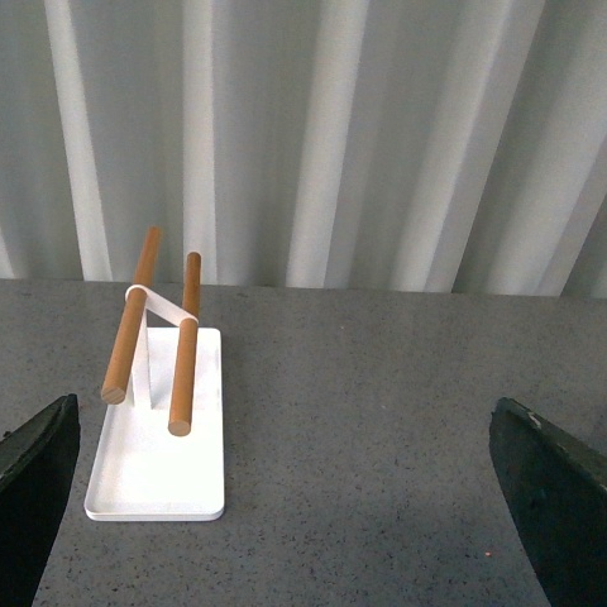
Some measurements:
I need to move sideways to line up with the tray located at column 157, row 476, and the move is 7.3 cm to the left.
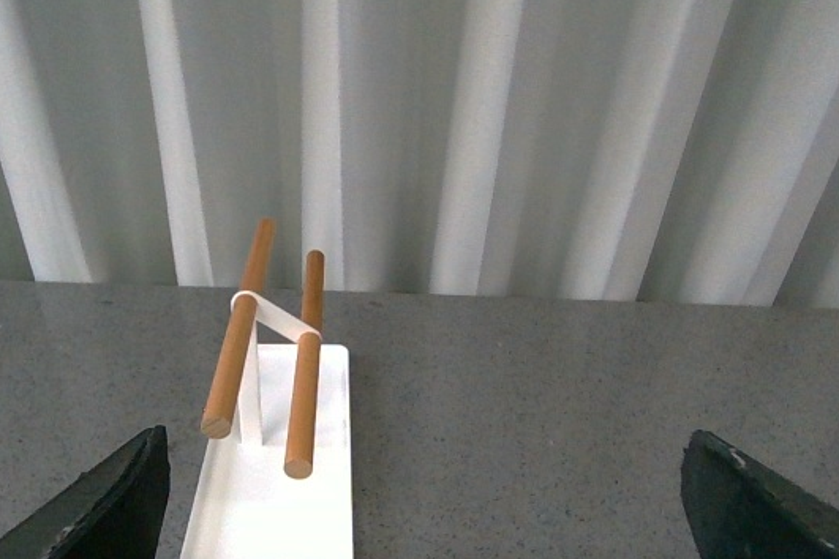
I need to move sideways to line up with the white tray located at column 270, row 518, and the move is 7.1 cm to the left.
